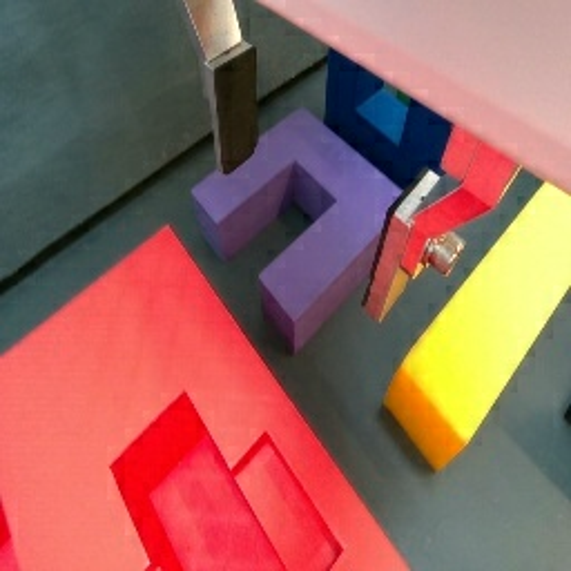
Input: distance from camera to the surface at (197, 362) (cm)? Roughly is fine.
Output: around 15 cm
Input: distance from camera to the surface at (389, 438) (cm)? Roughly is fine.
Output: around 18 cm
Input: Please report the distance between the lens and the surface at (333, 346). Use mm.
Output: around 208 mm
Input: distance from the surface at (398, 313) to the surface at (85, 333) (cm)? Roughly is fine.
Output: around 17 cm
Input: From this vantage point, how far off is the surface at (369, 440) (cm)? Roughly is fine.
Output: around 18 cm
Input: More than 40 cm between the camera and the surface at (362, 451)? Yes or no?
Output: no
